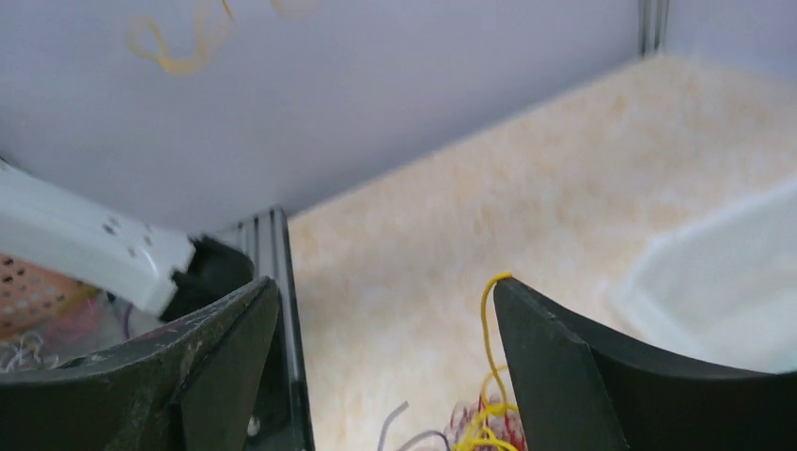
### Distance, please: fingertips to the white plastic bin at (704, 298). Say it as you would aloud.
Thirty-four centimetres.

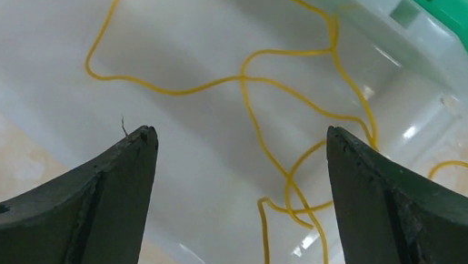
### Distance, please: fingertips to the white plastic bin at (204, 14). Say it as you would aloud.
Eight centimetres.

